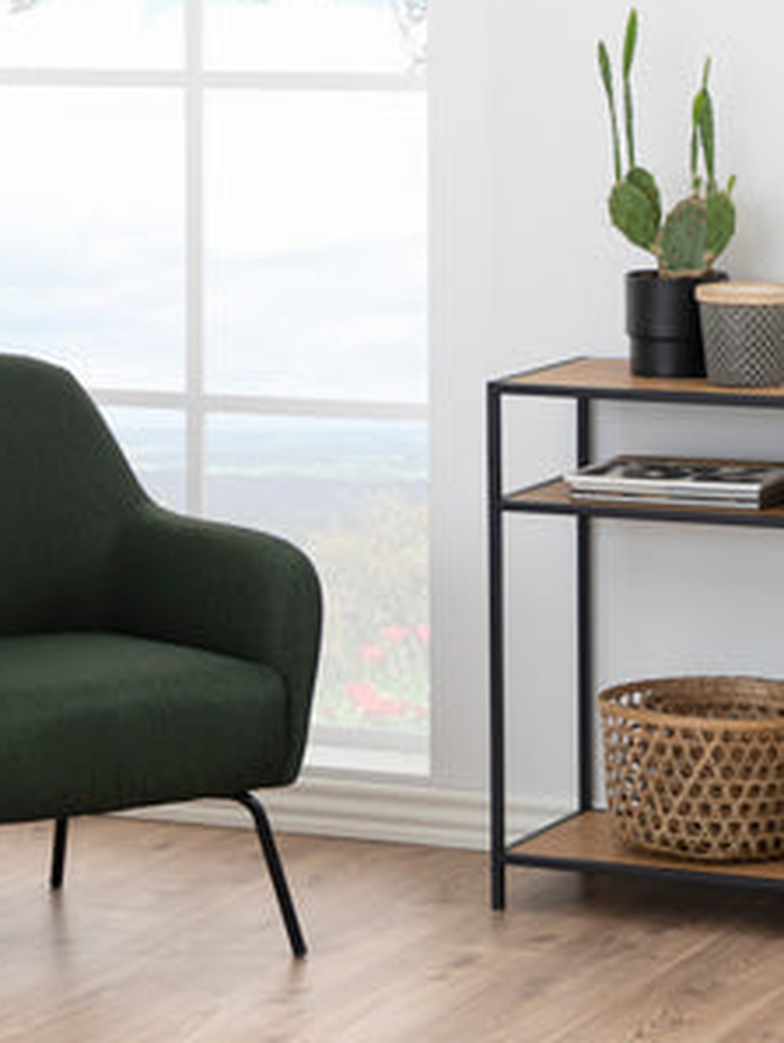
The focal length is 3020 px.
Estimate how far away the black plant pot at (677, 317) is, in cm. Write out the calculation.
Edge pixels: (656, 270), (656, 378)
Actual span ≈ 16.0 cm
Apparent span = 378 − 270 = 108 px
Depth = focal length × actual span / apparent span = 3020 × 16.0 / 108 = 447.4 cm
